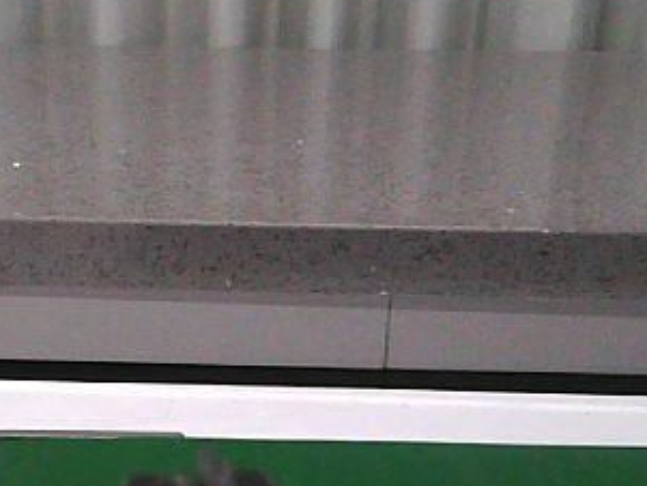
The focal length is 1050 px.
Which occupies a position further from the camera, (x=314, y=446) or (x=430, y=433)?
(x=430, y=433)

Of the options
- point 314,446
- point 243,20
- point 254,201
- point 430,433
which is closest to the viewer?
point 314,446

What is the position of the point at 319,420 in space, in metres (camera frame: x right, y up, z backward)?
(-0.002, -0.094, -0.557)

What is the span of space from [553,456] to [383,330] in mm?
204

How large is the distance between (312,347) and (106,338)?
0.384ft

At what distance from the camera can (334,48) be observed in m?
1.11

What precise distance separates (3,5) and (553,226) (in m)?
0.66

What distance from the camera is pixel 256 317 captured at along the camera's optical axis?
1.920 ft

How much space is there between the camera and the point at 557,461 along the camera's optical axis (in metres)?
0.40

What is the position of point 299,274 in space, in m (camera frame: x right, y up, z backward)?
(-0.013, -0.017, -0.572)

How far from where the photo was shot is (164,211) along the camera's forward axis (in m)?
0.57

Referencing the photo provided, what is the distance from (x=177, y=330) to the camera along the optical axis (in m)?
0.59

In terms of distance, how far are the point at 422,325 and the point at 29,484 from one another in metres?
0.29

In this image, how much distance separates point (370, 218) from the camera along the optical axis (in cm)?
57.5

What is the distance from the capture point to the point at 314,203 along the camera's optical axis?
1.971 ft

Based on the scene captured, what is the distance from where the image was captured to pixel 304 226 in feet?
1.84

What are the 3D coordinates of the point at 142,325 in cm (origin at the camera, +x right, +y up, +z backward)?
(-10.1, -4.6, -58.3)

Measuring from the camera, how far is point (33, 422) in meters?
0.54

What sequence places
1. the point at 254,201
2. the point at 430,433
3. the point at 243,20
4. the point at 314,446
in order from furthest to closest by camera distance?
the point at 243,20
the point at 254,201
the point at 430,433
the point at 314,446

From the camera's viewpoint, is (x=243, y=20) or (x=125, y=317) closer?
(x=125, y=317)

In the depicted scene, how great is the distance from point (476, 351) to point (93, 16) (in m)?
0.61

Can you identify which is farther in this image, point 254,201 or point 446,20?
point 446,20

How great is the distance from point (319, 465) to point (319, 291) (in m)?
0.20
